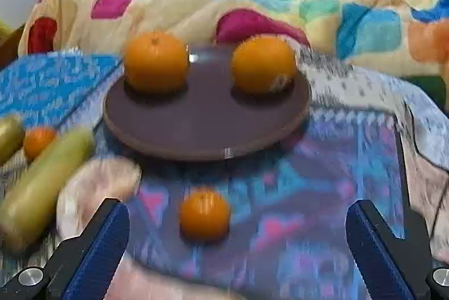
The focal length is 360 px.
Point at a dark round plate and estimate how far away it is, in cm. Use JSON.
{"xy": [209, 121], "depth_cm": 32.3}
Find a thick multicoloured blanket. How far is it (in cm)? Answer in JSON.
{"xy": [447, 20], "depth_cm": 55.8}
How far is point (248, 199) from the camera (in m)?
0.25
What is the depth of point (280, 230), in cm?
23.2
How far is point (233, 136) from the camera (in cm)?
30.0
